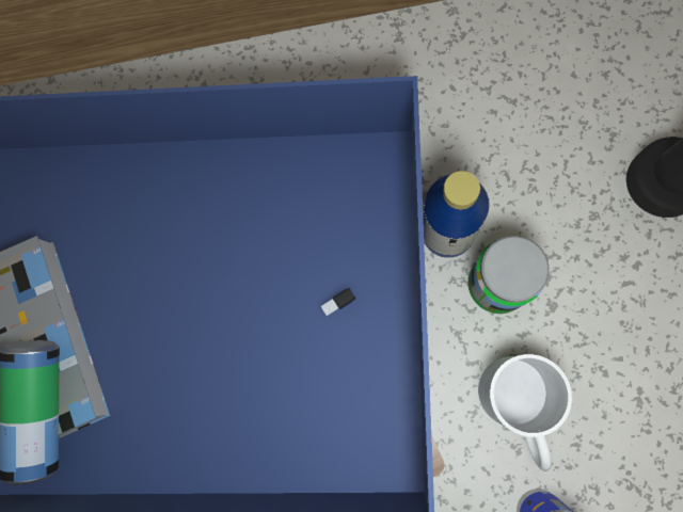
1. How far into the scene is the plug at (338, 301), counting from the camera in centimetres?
60.6 centimetres, roughly.
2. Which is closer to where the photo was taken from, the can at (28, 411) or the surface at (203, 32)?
Going with the can at (28, 411).
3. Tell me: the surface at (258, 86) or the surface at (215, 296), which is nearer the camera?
The surface at (258, 86) is closer to the camera.
